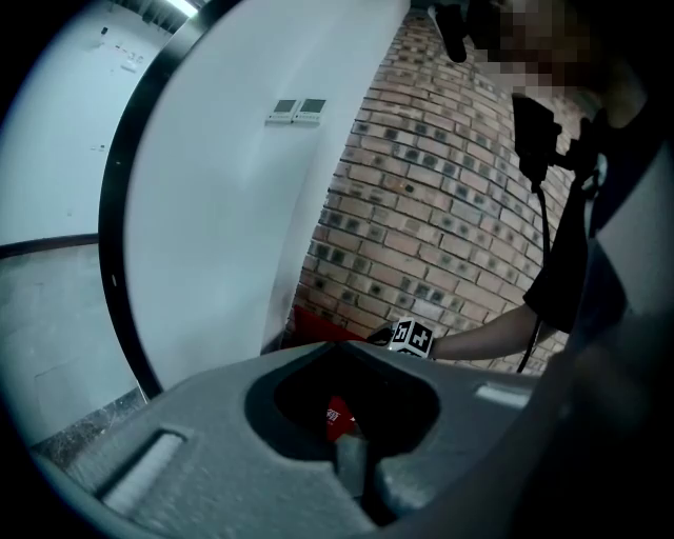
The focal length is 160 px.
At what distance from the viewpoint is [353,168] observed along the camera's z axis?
0.507 metres

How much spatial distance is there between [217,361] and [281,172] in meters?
0.773

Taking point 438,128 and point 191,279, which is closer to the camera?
point 191,279

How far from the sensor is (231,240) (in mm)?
426

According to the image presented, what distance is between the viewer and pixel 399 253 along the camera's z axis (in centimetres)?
51.0

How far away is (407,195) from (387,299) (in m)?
0.364

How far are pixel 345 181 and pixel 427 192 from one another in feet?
0.913

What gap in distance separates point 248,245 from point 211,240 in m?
0.106

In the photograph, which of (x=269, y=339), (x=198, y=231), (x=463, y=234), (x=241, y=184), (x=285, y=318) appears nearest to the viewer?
(x=198, y=231)

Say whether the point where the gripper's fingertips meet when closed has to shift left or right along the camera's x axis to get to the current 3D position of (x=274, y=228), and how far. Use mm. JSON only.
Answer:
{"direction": "left", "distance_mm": 189}

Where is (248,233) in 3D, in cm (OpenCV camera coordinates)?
(-26.6, -8.9, 42.4)

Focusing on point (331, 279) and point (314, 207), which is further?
point (331, 279)

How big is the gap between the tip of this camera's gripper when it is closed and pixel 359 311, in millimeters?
481

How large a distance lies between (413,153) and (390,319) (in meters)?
0.596

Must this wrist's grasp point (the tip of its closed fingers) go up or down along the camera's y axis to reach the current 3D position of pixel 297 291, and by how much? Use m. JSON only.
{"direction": "down", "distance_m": 0.058}

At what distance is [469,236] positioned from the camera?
1.458ft

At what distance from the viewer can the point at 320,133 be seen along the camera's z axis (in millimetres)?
354

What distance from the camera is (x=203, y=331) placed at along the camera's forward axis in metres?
0.424

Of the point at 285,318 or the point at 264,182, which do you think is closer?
the point at 264,182

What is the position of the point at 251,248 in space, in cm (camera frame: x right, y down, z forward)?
(-25.9, -4.3, 43.4)

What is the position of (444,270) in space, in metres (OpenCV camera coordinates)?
(0.360, 0.022, 0.480)

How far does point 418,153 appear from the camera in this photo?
0.445 metres

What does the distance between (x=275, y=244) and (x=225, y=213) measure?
0.558 feet

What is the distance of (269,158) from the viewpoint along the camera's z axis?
0.377 metres

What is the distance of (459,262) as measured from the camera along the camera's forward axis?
464 millimetres

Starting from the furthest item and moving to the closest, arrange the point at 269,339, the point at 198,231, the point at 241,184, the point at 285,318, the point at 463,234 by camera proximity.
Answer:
1. the point at 285,318
2. the point at 269,339
3. the point at 463,234
4. the point at 241,184
5. the point at 198,231

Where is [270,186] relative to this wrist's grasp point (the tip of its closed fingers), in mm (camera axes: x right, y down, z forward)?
(-199, -267, 286)
